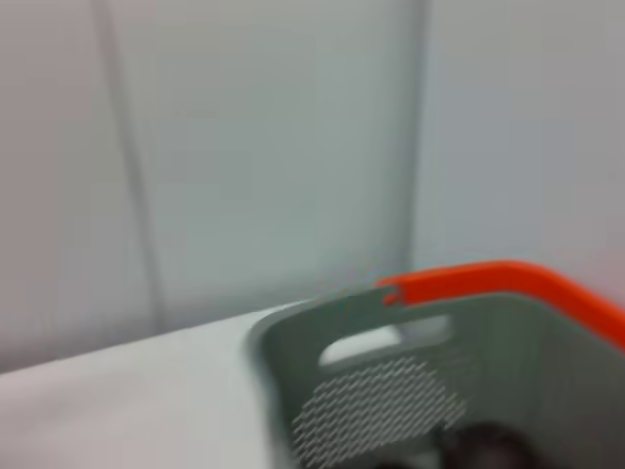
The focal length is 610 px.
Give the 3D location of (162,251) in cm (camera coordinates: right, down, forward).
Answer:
(-17.5, 1.9, 71.6)

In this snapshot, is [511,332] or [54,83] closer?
[511,332]

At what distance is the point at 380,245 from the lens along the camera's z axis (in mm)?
835

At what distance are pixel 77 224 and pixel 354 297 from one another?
362 millimetres

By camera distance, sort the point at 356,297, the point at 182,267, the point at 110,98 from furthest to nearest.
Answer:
the point at 182,267, the point at 110,98, the point at 356,297

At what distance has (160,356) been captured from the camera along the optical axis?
2.202ft

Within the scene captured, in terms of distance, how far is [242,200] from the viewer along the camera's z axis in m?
0.72

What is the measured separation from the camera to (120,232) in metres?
0.69

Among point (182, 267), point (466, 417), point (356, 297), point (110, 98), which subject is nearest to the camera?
point (356, 297)

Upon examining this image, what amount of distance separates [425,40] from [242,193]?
0.27 m

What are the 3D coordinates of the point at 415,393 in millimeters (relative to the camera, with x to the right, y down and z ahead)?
(86, 133, 510)

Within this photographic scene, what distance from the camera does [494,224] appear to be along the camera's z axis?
61.5 centimetres

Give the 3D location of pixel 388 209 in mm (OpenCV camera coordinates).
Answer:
(102, -33, 811)

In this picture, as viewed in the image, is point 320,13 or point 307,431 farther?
point 320,13

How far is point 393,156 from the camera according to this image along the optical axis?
0.78m

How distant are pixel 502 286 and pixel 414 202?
32.6 centimetres

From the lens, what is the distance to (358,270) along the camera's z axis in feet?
2.75

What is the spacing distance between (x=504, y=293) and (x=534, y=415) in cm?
12.3

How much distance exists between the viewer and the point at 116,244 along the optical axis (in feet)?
2.26

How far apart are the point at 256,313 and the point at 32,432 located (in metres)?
0.27

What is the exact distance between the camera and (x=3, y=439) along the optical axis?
57.1cm

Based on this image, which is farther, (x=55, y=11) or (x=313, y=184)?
(x=313, y=184)

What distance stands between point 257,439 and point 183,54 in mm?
382
